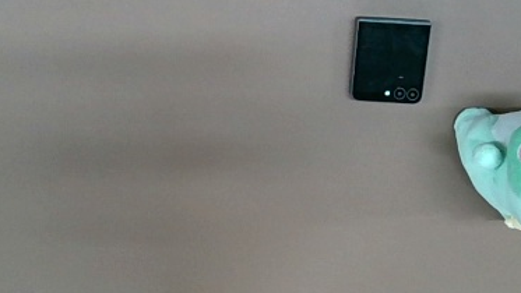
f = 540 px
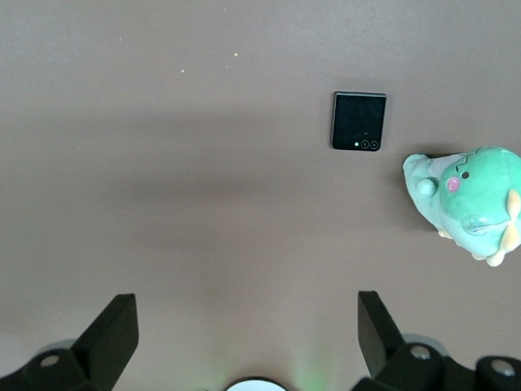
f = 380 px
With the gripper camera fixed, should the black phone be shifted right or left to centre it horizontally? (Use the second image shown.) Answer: Left
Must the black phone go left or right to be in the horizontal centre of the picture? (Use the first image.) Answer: Left
